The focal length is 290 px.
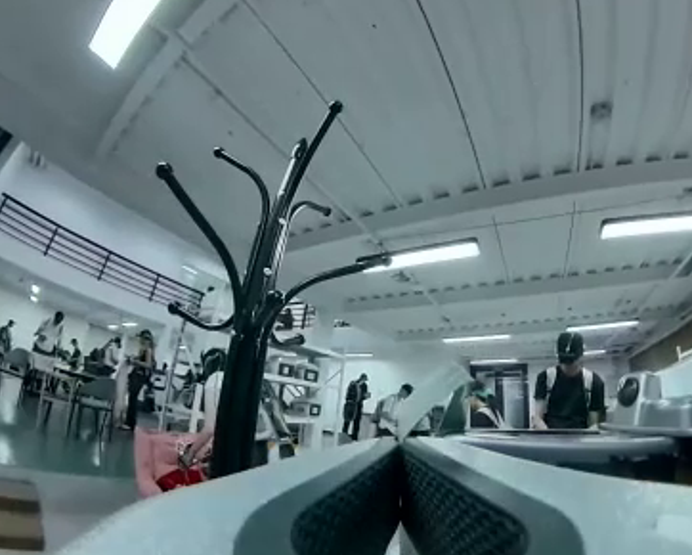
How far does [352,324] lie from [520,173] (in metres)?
3.023

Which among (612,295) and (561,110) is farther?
(612,295)

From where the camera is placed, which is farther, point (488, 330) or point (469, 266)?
point (488, 330)

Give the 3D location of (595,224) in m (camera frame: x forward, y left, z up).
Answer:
(2.032, -2.244, 0.533)

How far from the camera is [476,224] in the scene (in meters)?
2.414

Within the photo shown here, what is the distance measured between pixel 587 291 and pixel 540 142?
2.578m

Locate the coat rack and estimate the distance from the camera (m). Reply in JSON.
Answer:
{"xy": [245, 372], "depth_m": 0.385}

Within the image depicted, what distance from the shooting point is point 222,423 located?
0.350m

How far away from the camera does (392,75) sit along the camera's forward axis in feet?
4.627

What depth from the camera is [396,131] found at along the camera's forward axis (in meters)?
1.748

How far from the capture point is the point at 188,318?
428mm

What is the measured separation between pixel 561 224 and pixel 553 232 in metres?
0.138

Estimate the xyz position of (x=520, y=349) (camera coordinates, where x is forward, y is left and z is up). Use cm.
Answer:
(395.9, -276.4, -113.5)

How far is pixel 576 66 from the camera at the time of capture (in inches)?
40.72

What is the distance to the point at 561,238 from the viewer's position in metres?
2.326

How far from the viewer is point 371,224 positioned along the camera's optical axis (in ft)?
8.491

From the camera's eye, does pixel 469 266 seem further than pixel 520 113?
Yes

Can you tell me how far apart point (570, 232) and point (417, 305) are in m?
2.096
